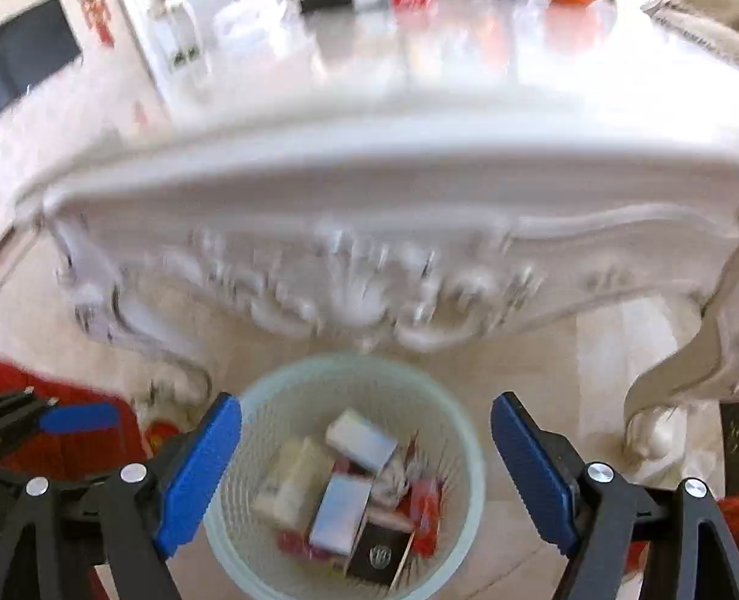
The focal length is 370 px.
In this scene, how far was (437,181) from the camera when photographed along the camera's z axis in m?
0.170

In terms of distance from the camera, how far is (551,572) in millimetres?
348

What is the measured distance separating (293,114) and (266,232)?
3.74 inches

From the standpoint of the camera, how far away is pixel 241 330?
0.717 meters

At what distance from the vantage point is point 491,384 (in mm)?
545

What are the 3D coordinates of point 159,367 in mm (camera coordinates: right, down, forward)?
(-450, 145, 697)

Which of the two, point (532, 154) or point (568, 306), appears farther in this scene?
point (568, 306)

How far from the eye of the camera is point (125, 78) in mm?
2414

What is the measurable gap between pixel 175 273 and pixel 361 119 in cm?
26.3

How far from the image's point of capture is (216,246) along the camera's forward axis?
0.258 metres

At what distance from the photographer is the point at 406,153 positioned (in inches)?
5.45

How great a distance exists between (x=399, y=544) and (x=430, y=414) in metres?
0.126

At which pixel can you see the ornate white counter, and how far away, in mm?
(422, 153), 138 mm

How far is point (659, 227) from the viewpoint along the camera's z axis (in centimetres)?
17.6

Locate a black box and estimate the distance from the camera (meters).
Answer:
(381,554), 0.265 meters

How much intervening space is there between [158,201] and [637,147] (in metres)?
0.288

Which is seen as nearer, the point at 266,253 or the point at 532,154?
the point at 532,154

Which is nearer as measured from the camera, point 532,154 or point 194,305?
point 532,154

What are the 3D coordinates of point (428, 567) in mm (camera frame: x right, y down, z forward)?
(48, 215, 240)
